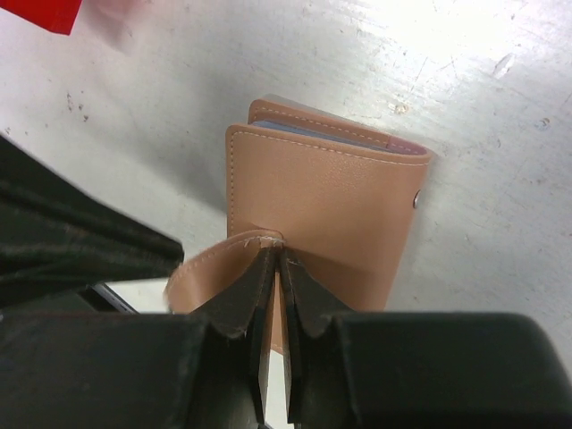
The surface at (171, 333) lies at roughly 3.2 cm from the camera.
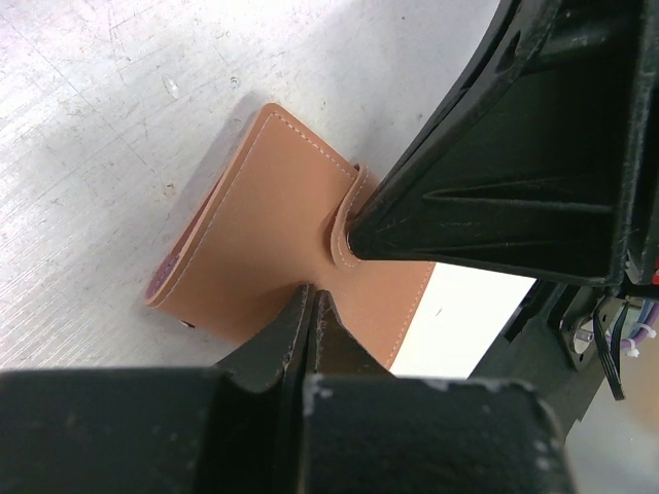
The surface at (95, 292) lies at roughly 12.5 cm from the camera.
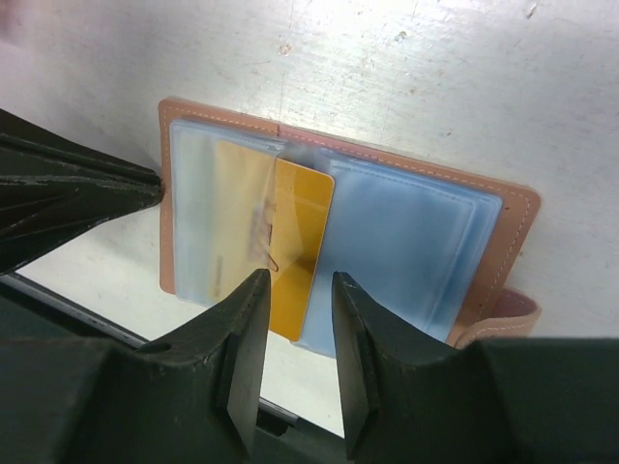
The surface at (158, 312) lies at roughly 23.5 cm from the camera.
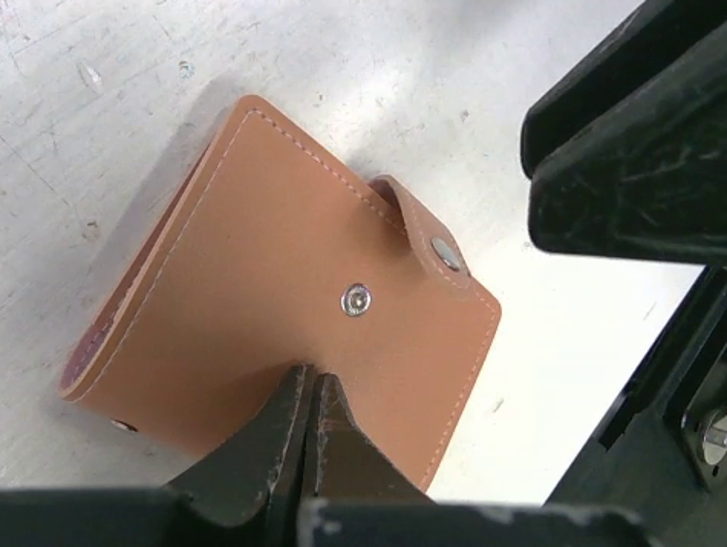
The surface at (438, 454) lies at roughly 17.6 cm from the camera.
